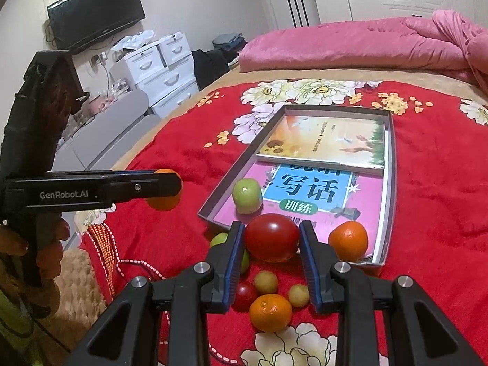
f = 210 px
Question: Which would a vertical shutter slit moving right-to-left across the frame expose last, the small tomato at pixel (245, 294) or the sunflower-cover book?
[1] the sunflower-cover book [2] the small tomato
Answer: [2]

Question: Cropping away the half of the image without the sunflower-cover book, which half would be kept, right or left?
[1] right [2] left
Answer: [1]

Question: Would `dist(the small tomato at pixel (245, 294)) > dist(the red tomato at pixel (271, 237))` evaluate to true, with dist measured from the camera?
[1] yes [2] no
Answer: [1]

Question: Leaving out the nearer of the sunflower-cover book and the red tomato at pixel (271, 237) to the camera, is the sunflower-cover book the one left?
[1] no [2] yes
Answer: [2]

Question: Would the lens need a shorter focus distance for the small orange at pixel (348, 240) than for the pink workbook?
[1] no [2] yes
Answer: [2]

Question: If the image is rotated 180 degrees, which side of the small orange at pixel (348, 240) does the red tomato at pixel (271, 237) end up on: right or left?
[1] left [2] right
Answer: [2]

